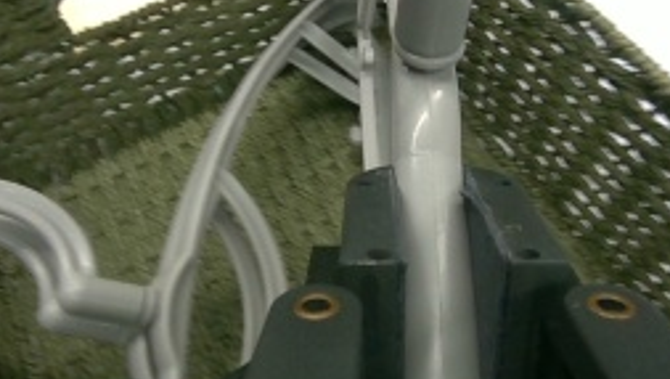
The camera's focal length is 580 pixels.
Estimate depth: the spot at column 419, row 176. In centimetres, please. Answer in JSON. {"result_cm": 11}
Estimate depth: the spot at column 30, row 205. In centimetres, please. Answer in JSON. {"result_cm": 18}
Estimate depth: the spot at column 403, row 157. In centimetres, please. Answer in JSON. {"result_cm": 12}
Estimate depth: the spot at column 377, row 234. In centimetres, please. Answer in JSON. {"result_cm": 9}
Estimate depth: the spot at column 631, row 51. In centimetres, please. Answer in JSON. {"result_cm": 20}
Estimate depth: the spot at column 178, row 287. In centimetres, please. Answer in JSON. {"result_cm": 20}
